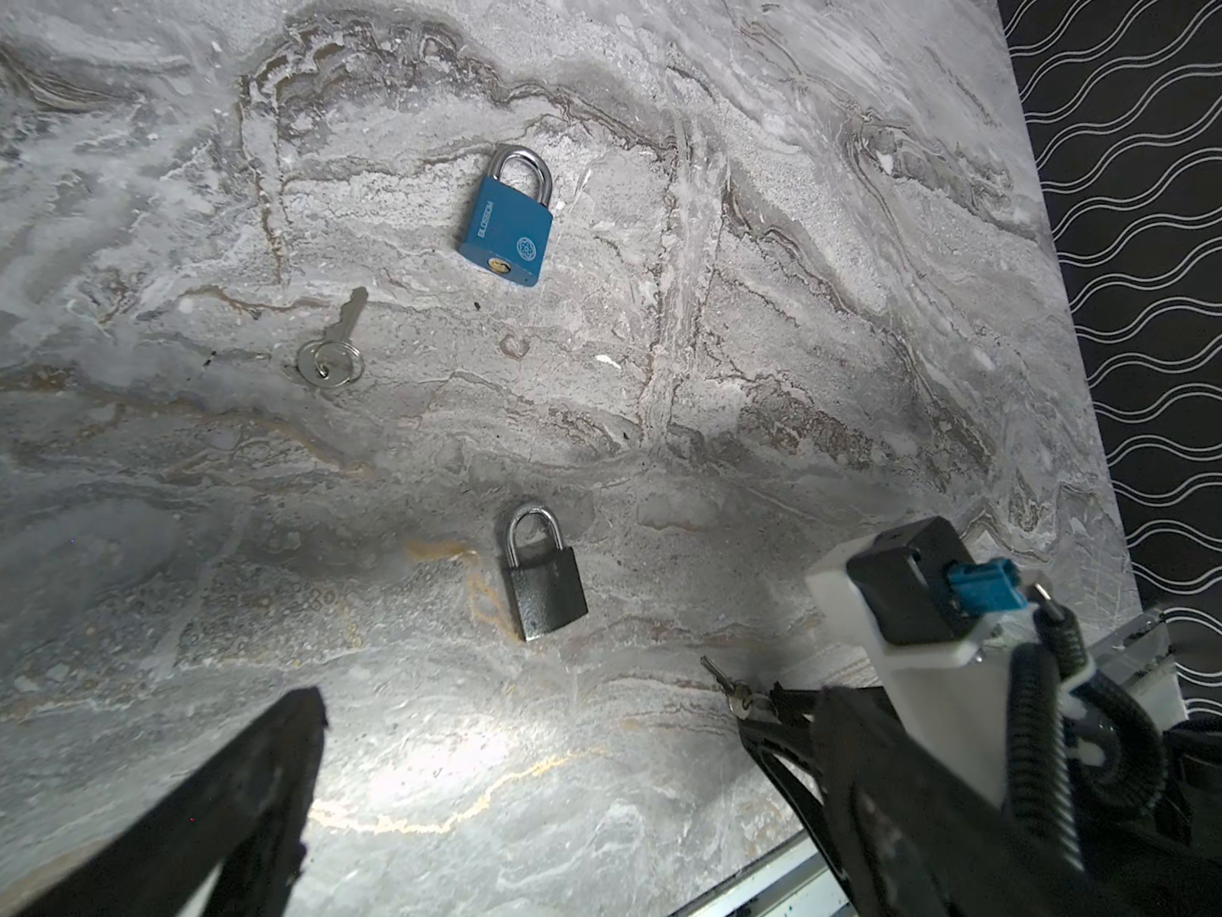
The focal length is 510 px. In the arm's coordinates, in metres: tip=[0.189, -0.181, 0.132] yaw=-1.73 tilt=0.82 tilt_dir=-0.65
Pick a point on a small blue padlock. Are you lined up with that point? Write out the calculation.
Small blue padlock: pixel (505, 240)
Going straight down, the gripper lands at: (423, 637)
Gap right in the image ≈ 0.022 m
Gap up in the image ≈ 0.158 m
Image right, in the arm's axes = (cos(yaw), sin(yaw)) = (cos(-1.73), sin(-1.73)) = (-0.159, -0.987)
Image up, in the arm's axes = (-sin(yaw), cos(yaw)) = (0.987, -0.159)
Move = gap right · image right + gap up · image up = 0.022 · (-0.159, -0.987) + 0.158 · (0.987, -0.159) = (0.152, -0.047) m
Target = tip + move = (0.189, -0.181) + (0.152, -0.047) = (0.341, -0.228) m
Distance to move = √(0.152² + (-0.047)²) = 0.159 m
Lined up (within 0.02 m)? 0.159 ≥ 0.02, so no
